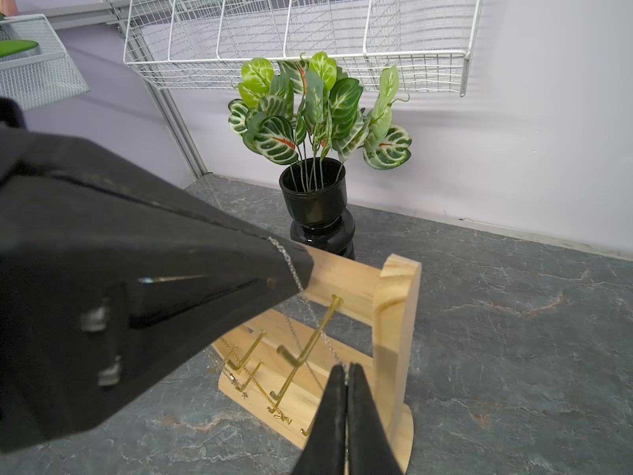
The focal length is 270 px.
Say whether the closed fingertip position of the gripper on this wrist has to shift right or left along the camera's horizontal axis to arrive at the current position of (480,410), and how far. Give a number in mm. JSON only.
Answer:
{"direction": "right", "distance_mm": 179}

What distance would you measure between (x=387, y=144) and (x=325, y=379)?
252mm

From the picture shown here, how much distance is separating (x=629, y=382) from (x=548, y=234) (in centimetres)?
23.4

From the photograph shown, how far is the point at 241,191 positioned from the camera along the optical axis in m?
0.733

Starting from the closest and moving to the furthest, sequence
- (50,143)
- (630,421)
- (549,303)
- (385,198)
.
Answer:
(50,143) → (630,421) → (549,303) → (385,198)

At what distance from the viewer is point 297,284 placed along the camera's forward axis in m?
0.100

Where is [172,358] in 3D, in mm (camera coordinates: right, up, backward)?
(-43, -34, -87)

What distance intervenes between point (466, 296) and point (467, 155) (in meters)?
0.225

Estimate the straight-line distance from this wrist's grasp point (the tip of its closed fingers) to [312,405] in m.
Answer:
0.244

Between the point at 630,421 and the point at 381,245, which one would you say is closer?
the point at 630,421

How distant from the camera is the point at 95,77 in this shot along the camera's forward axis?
62.3 centimetres

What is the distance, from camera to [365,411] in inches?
2.86

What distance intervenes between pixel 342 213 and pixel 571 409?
1.161ft

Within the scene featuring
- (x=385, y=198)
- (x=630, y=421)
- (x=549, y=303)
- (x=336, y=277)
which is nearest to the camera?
(x=336, y=277)

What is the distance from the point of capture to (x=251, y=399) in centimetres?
34.1

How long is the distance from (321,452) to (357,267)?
2.55 inches

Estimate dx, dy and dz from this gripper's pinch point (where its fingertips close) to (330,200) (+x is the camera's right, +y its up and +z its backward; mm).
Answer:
(9, 94, -255)

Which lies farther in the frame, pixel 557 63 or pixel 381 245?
pixel 381 245

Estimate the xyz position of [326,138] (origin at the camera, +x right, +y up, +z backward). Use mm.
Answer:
(14, 117, -332)

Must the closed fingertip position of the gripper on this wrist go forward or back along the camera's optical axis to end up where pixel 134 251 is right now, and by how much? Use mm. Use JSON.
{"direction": "back", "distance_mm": 34}

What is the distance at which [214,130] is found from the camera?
730 millimetres

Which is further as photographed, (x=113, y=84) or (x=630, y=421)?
(x=113, y=84)

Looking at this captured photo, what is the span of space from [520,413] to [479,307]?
0.130 metres

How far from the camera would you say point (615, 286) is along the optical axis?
0.354 m

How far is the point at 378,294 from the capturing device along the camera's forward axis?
96mm

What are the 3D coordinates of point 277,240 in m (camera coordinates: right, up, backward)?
(-0.013, -0.001, -0.093)

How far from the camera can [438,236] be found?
0.488 m
